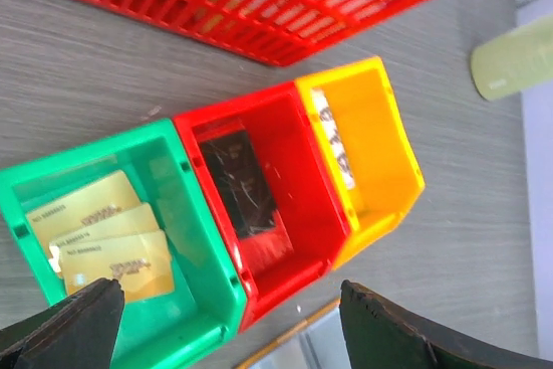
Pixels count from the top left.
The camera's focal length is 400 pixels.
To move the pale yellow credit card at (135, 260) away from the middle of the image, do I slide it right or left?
Left

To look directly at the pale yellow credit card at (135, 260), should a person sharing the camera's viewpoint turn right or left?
Left

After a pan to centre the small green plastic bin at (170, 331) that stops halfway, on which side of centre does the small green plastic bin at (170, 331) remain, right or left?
Left

